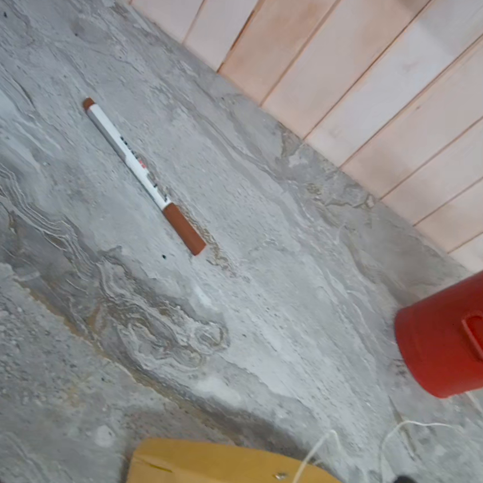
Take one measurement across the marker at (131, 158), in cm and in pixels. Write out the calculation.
Real span: about 14.1 cm
Opposite edges: (86, 98), (201, 251)
Span in the image = sqrt((201 - 86)^2 + (251 - 98)^2) = 191 px
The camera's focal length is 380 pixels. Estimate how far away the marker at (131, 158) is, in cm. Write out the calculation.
Depth = focal length * real span / span in the image = 380 * 14.1 / 191 = 28.1 cm
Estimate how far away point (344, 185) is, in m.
0.458
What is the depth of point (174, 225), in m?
0.292
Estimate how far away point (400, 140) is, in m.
0.473
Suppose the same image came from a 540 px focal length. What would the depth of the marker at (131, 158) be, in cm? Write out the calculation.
Depth = focal length * real span / span in the image = 540 * 14.1 / 191 = 39.9 cm
